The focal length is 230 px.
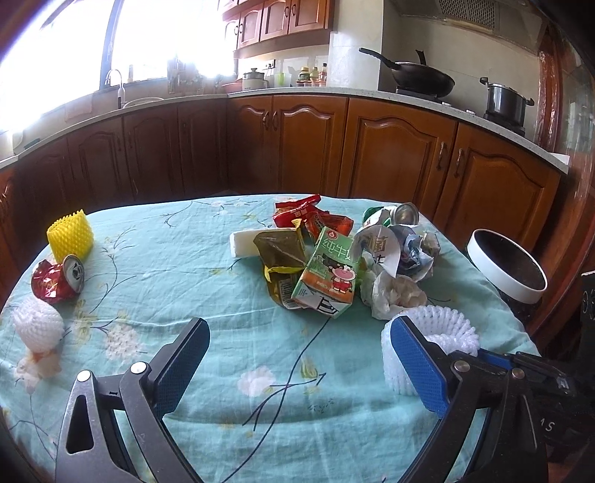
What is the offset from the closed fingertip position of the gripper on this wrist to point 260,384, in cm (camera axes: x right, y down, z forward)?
(-3.7, 8.7, 5.9)

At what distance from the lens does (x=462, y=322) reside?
0.187 metres

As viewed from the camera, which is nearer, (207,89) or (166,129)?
(166,129)

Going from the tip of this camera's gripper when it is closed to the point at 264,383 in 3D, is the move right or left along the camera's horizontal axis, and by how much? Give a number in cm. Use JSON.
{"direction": "left", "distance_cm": 3.4}

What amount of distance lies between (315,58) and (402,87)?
0.853 m

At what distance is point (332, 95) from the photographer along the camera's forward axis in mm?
874

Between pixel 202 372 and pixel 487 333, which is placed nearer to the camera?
pixel 202 372

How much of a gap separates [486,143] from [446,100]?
65.3 centimetres

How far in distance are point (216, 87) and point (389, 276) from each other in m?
1.832

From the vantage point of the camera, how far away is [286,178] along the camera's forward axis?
1226mm

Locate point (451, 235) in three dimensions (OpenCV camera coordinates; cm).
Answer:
(59.4, -5.9, 81.1)

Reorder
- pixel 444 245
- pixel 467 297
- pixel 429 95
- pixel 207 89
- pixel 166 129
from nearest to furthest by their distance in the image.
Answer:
pixel 467 297
pixel 444 245
pixel 429 95
pixel 166 129
pixel 207 89

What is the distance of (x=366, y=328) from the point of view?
0.821 feet

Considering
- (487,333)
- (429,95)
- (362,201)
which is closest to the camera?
(487,333)

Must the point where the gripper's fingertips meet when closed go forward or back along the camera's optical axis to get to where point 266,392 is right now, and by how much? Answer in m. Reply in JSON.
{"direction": "forward", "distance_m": 0.052}

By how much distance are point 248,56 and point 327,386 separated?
232.1cm

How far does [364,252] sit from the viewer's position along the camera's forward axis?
270 mm

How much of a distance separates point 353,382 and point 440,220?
83.2 cm

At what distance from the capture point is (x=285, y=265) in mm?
278

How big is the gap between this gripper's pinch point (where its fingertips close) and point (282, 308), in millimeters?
145

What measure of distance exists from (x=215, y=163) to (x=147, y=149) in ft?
1.577

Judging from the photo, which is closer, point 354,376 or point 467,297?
point 354,376

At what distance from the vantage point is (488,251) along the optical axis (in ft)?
1.451

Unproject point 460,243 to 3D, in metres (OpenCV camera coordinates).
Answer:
(0.632, -0.029, 0.797)

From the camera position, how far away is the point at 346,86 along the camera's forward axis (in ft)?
3.493

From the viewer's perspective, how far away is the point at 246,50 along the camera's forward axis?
1.415 m

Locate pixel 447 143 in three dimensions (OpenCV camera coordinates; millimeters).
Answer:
(526, -387, 673)
